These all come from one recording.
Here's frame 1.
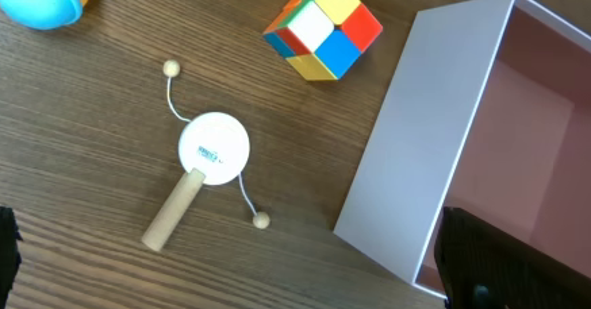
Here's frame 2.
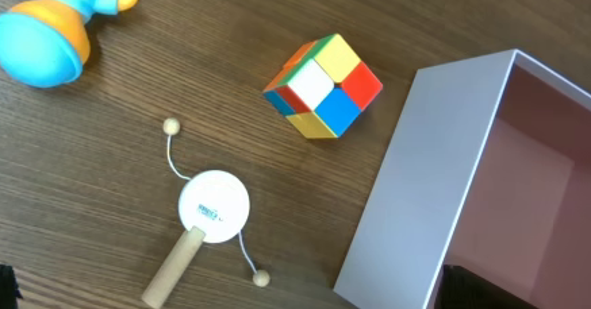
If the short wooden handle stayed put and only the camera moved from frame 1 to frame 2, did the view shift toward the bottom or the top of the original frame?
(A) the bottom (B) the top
(B) the top
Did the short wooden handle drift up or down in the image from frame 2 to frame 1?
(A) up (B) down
(A) up
